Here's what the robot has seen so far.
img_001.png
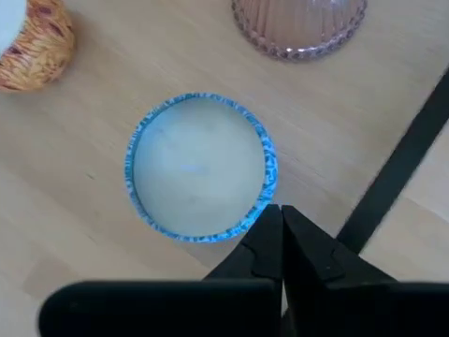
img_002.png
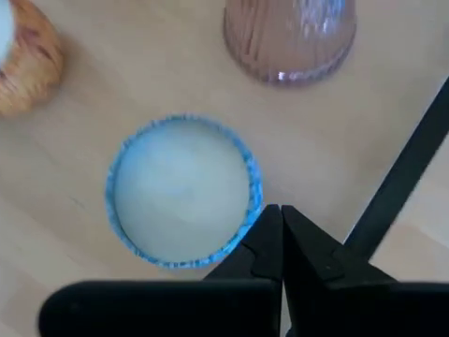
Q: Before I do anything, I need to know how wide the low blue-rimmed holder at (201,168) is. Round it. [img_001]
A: 0.06 m
